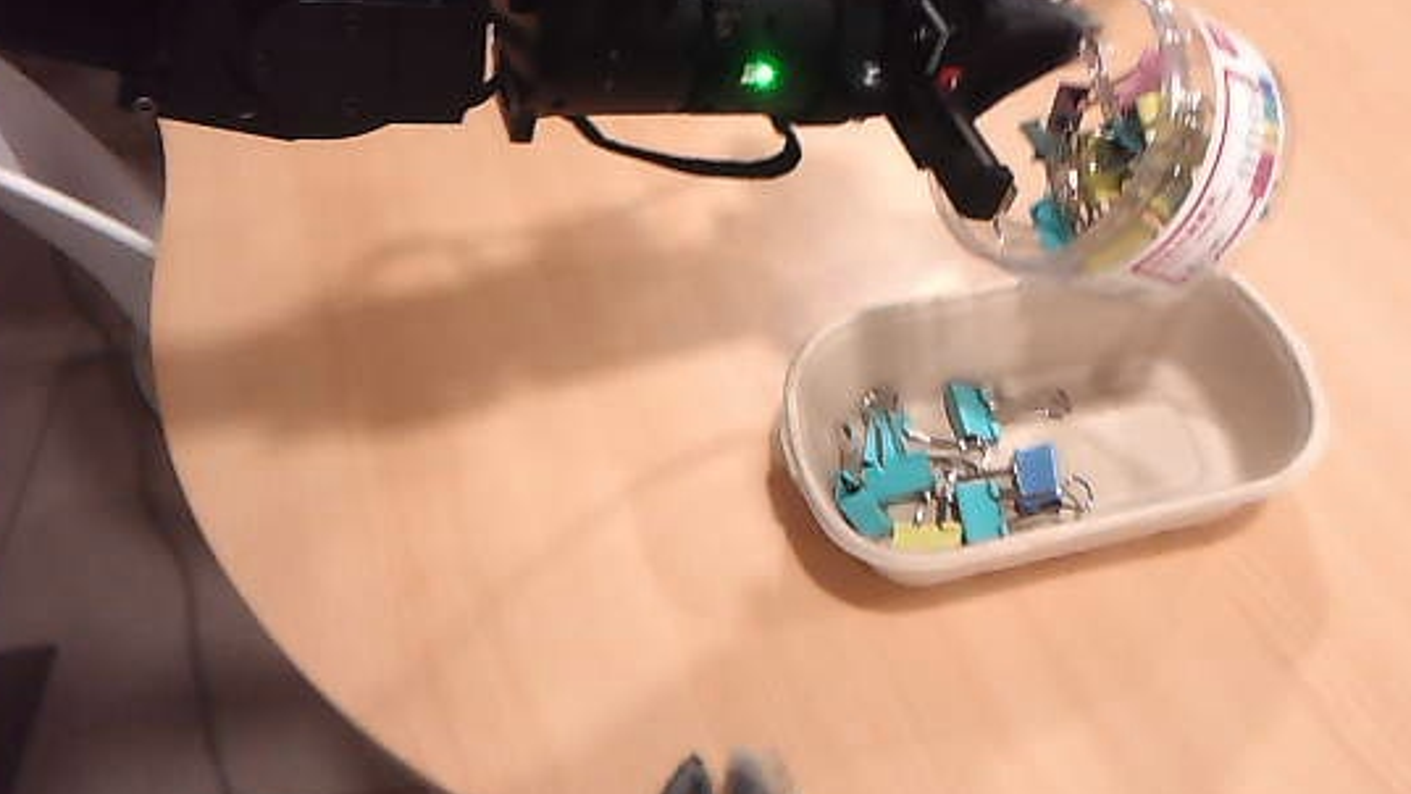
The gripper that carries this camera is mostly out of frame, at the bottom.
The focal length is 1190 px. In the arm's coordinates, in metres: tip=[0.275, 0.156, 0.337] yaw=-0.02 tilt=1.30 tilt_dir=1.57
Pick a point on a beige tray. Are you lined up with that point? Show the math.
Beige tray: pixel (1199, 403)
Going straight down, the gripper lands: below the image
Offset right in the image ≈ 0.134 m
Offset up in the image ≈ 0.268 m
Image right, in the arm's axes = (cos(yaw), sin(yaw)) = (cos(-0.02), sin(-0.02)) = (1.000, -0.020)
Image up, in the arm's axes = (-sin(yaw), cos(yaw)) = (0.020, 1.000)
Move = offset right * image right + offset up * image up = 0.134 * (1.000, -0.020) + 0.268 * (0.020, 1.000) = (0.139, 0.265) m
Goal = tip + move = (0.275, 0.156) + (0.139, 0.265) = (0.414, 0.421) m
Distance to move = sqrt(0.139^2 + 0.265^2) = 0.299 m
Lined up (within 0.02 m)? 0.299 >= 0.02, so no
